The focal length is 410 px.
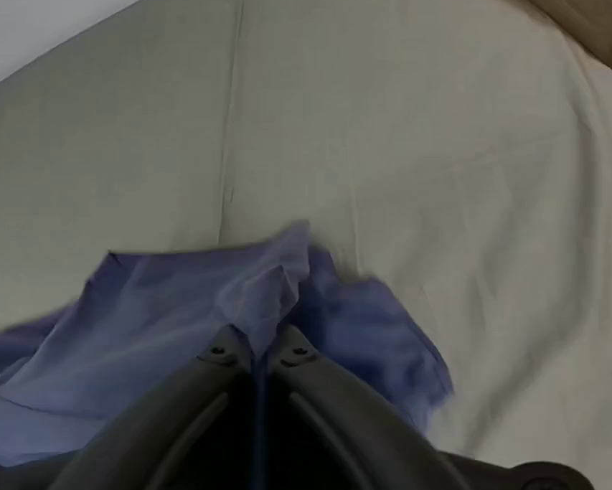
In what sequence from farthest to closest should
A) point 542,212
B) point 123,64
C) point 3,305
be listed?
point 123,64
point 3,305
point 542,212

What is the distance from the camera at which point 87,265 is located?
12.91 inches

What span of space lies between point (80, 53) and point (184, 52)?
0.26 metres

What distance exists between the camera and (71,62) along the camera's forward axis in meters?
0.55

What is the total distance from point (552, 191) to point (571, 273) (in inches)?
2.40

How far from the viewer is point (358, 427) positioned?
0.07 metres

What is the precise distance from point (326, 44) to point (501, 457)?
0.39m

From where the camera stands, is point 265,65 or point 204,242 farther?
point 265,65

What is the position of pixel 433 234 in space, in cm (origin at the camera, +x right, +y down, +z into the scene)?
(8.5, -0.5, 26.6)

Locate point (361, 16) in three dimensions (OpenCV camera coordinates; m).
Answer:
(0.067, -0.246, 0.396)

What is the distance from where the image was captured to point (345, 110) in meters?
0.34

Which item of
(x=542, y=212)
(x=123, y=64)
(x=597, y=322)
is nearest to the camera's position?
(x=597, y=322)

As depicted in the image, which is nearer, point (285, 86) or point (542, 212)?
point (542, 212)

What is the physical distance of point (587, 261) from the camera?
228mm

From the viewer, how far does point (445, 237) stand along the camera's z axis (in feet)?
0.86

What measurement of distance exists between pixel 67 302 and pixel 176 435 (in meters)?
0.31

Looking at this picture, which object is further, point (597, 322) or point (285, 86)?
point (285, 86)

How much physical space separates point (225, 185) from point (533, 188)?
0.24m

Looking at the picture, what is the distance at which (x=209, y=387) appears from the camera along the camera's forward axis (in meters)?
0.08

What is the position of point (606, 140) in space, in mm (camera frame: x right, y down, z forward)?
(236, -67, 258)

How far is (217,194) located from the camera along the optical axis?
12.93 inches

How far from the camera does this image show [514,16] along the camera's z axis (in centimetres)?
34.0

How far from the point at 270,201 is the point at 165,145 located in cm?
14.1
